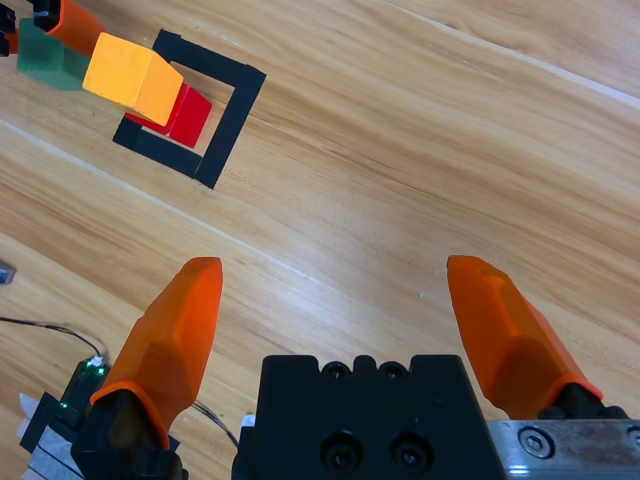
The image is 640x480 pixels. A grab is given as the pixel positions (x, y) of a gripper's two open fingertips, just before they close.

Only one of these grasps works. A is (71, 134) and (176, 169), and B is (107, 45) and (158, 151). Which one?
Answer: B

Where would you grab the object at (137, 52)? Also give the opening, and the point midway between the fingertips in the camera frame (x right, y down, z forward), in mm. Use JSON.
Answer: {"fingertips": [[130, 147], [177, 35]], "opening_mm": 85, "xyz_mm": [-117, -110, 274]}

